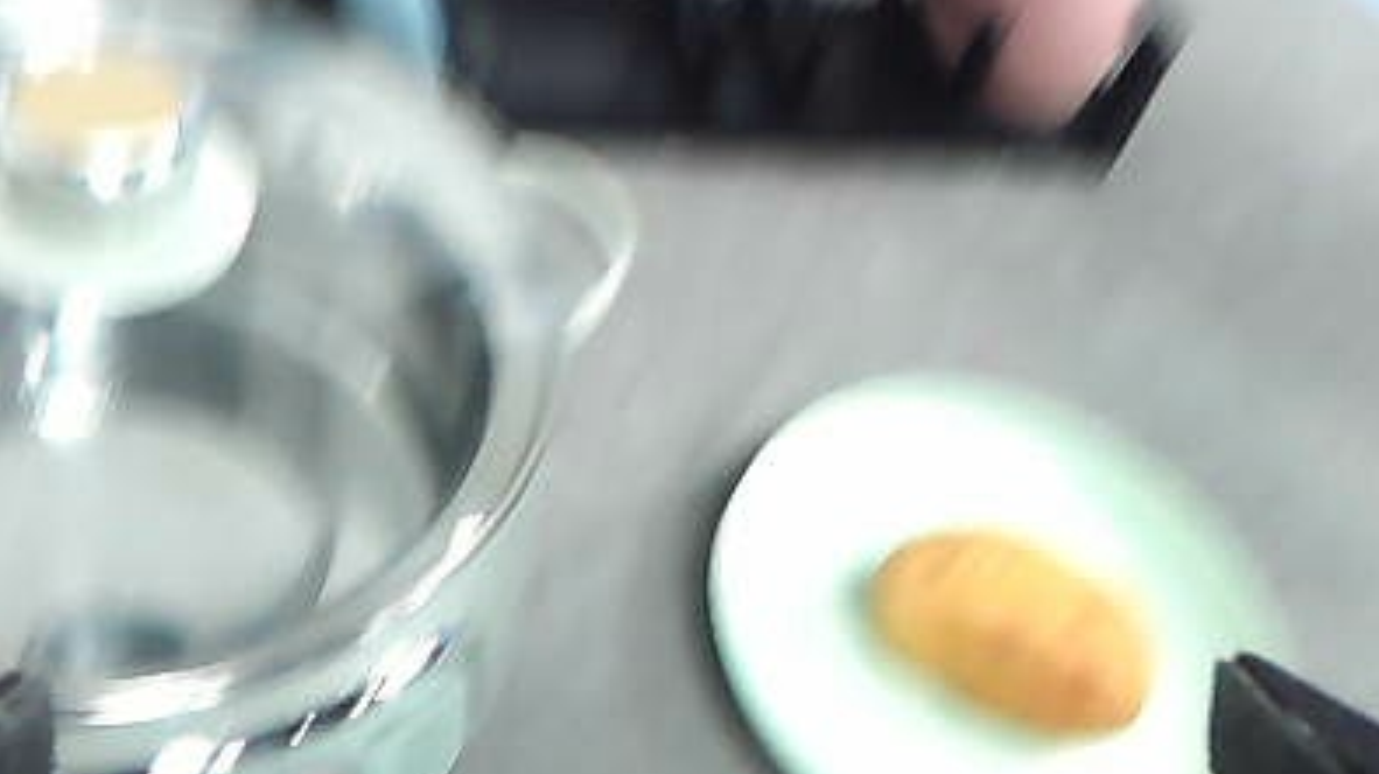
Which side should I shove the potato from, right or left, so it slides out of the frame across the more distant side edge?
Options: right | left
right

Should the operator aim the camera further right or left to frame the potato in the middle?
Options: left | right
right

